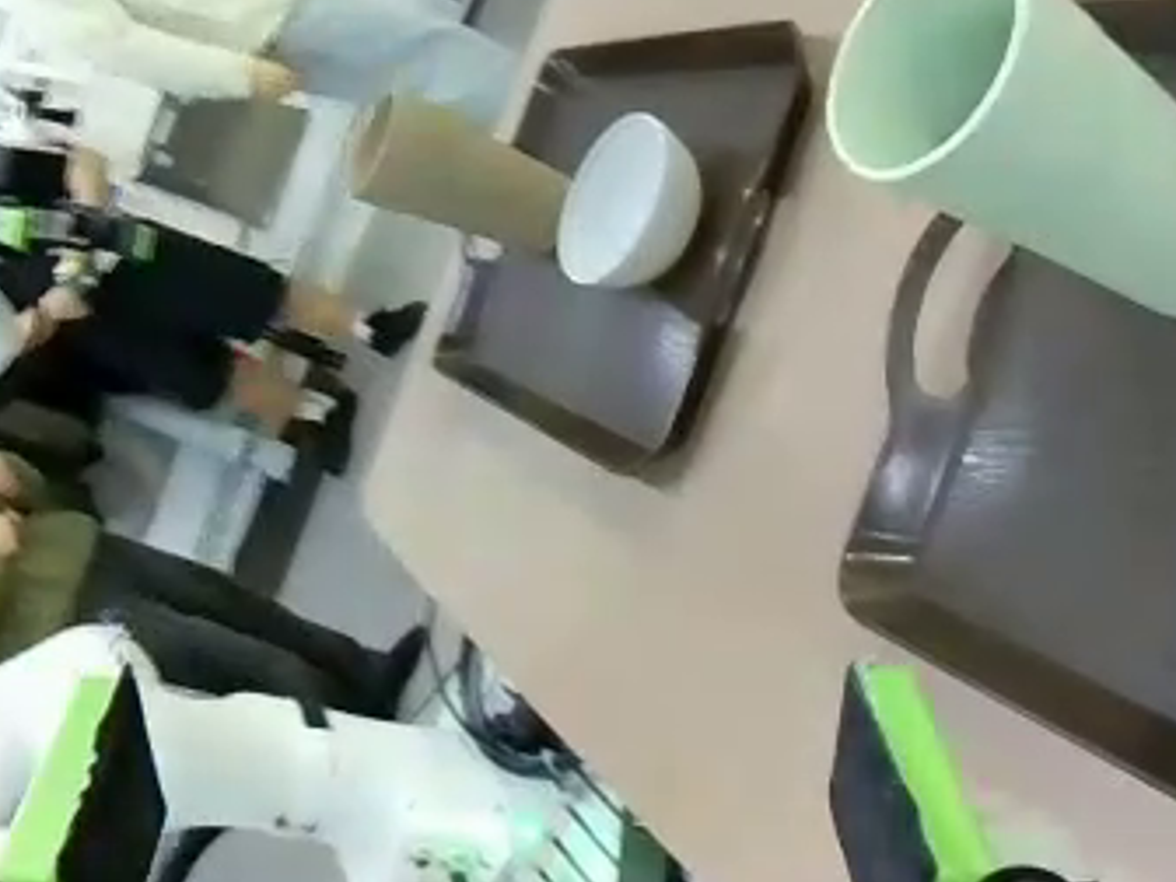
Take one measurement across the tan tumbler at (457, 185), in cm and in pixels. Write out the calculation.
True span ≈ 7.1 cm
Opposite edges: (447, 221), (476, 127)
Span in pixels = √((476 − 447)² + (221 − 127)²) = 98 px
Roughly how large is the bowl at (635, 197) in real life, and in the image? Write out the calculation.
True span ≈ 10.5 cm
Opposite edges: (606, 285), (660, 123)
Span in pixels = √((660 − 606)² + (285 − 123)²) = 171 px
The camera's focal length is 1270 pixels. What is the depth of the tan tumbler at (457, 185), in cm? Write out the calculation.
Distance from the camera = focal length × true span ÷ span in pixels = 1270 × 7.1 ÷ 98 = 92.0 cm
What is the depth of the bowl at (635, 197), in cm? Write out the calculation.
Distance from the camera = focal length × true span ÷ span in pixels = 1270 × 10.5 ÷ 171 = 78.0 cm
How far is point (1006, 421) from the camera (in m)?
0.50
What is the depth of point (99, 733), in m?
0.12
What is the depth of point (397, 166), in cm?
88.8
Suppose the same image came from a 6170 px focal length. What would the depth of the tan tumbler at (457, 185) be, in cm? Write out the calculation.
Distance from the camera = focal length × true span ÷ span in pixels = 6170 × 7.1 ÷ 98 = 447.0 cm
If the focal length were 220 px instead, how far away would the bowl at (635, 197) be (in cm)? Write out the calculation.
Distance from the camera = focal length × true span ÷ span in pixels = 220 × 10.5 ÷ 171 = 13.5 cm
